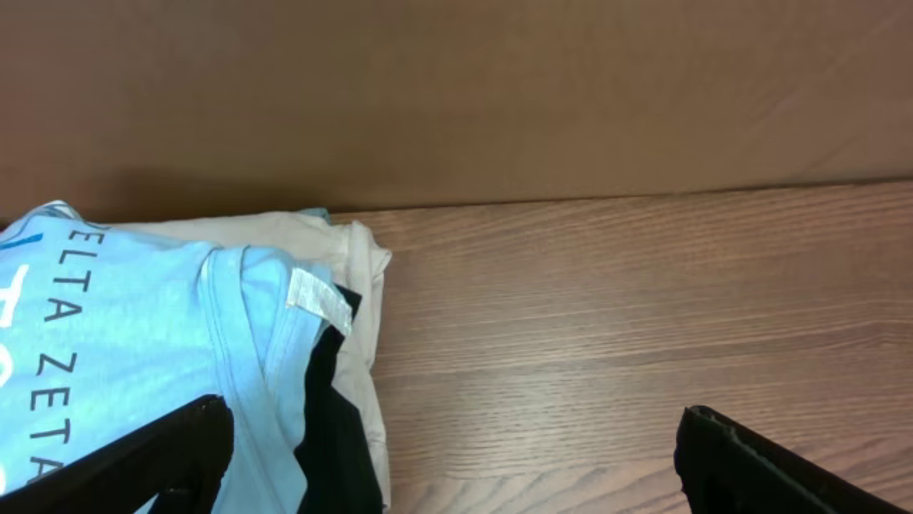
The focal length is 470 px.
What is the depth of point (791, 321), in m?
0.452
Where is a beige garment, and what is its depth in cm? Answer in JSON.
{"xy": [340, 247], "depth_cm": 38.4}
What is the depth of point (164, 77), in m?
0.273
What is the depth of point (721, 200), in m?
0.499
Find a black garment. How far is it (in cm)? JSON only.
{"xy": [331, 454], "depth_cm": 28.4}
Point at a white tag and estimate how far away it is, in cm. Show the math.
Position in the image: (315, 297)
Edges: (290, 285), (352, 317)
Apparent size = √((352 - 290)² + (317 - 285)²) = 70 px
True size ≈ 4.4 cm
Distance from the camera = focal length × true size / apparent size = 470 × 4.4 / 70 = 29.5 cm
